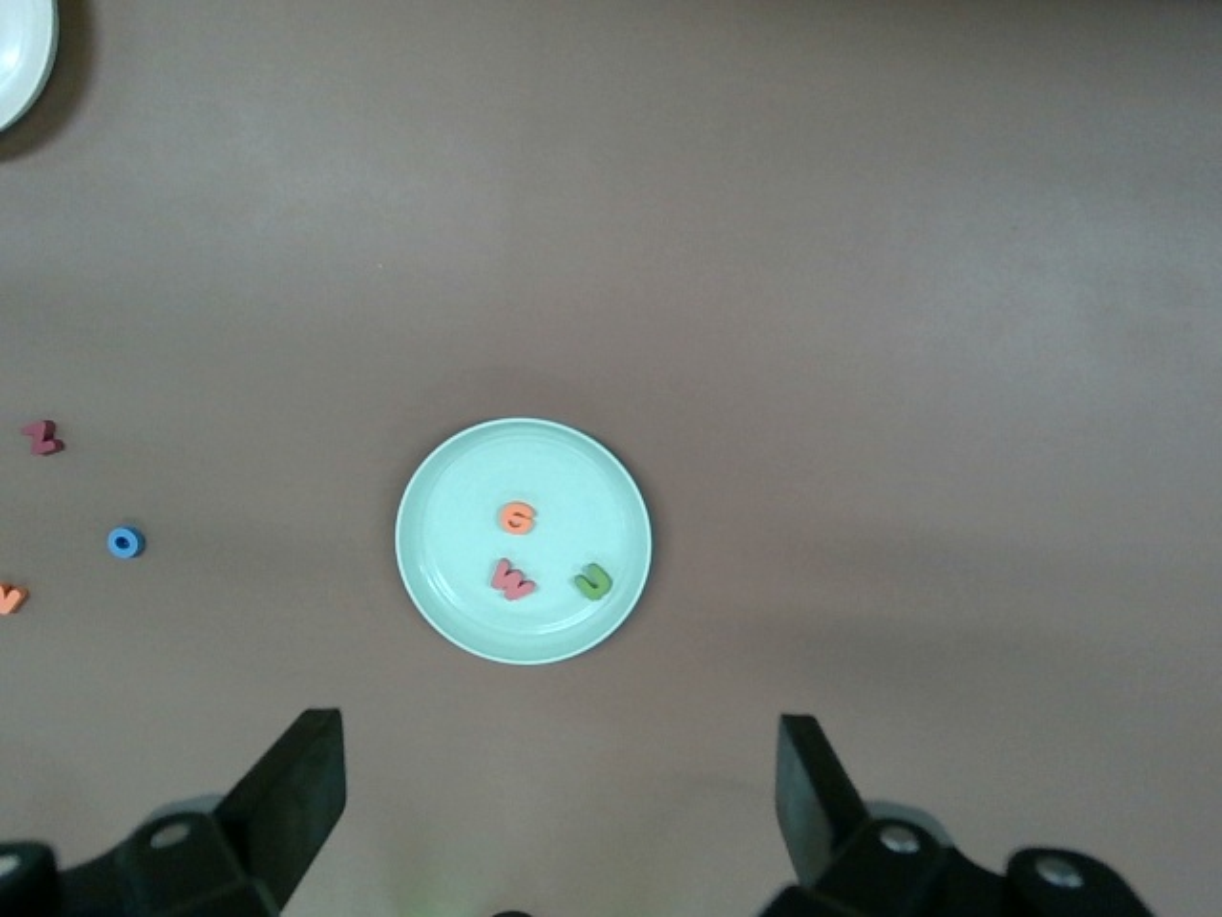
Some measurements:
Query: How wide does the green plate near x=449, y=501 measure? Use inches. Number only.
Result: 7.8
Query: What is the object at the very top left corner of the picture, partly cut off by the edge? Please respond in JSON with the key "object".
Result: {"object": "white plate"}
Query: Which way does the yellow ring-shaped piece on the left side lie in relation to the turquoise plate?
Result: The ring-shaped piece is blue rather than yellow, and it lies to the left of the turquoise plate.
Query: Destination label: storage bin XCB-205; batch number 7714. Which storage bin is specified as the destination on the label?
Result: The label specifies storage bin XCB-205 as the destination.
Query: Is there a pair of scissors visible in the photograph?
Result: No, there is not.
